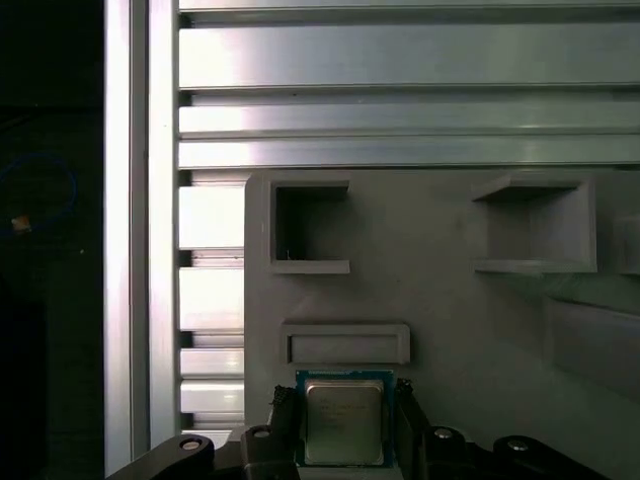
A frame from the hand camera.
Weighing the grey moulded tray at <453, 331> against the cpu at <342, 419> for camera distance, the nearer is the cpu.
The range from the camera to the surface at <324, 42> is 7.9 inches.
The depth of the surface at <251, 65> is 7.9 inches.
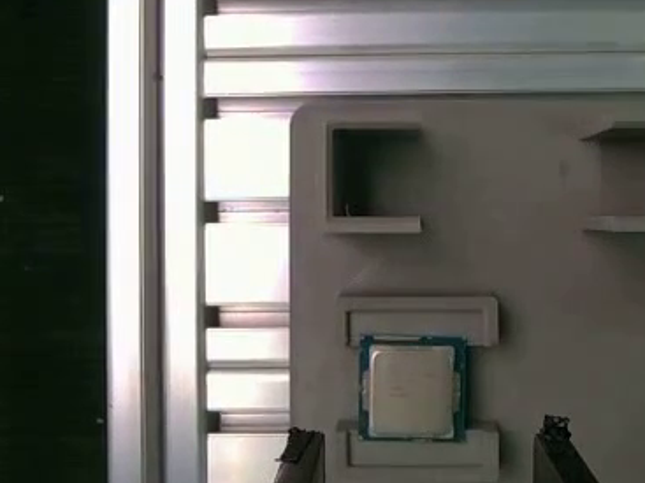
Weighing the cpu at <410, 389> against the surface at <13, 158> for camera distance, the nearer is the cpu at <410, 389>.
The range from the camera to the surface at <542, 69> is 10.0 inches.
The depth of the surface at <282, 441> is 10.7 inches.
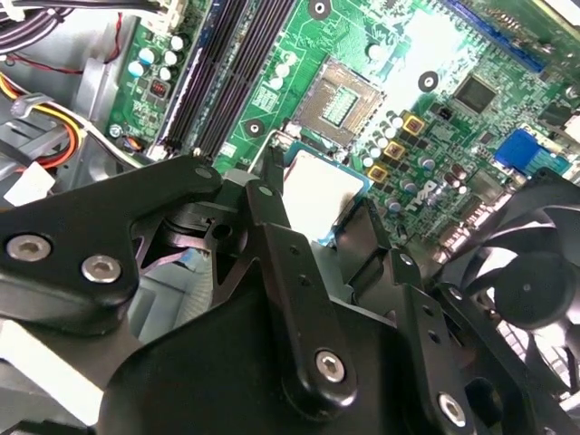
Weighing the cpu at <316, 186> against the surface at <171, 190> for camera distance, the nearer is the surface at <171, 190>.
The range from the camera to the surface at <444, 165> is 9.3 inches.
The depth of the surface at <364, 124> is 8.6 inches.
